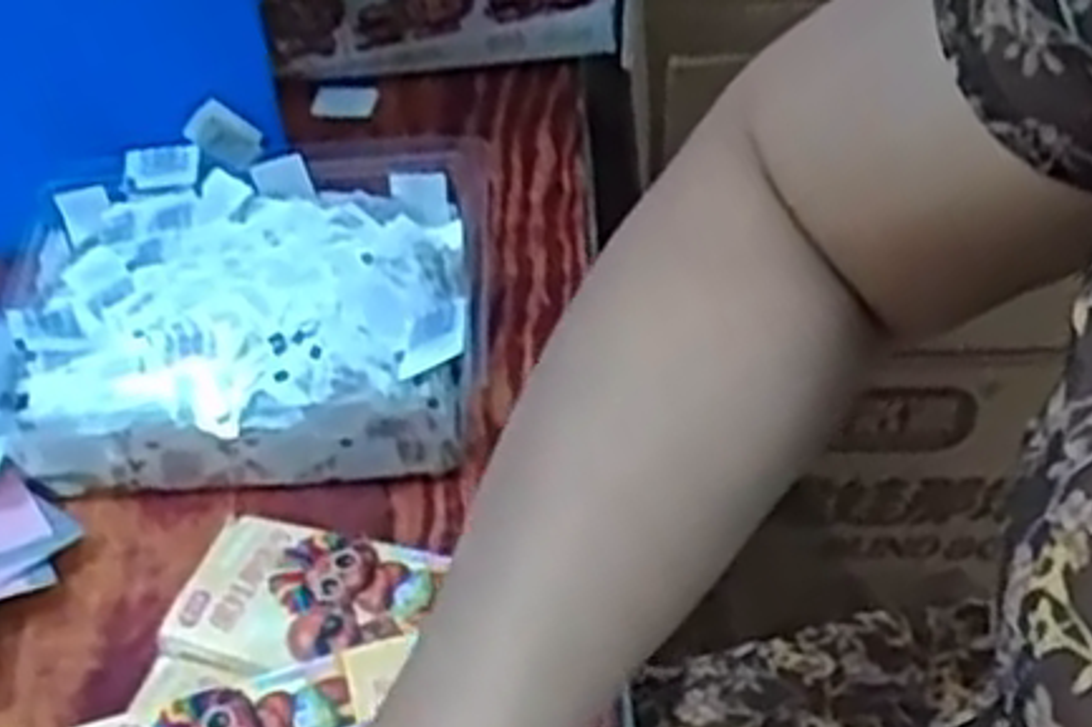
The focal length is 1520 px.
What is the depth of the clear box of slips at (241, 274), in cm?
65.1
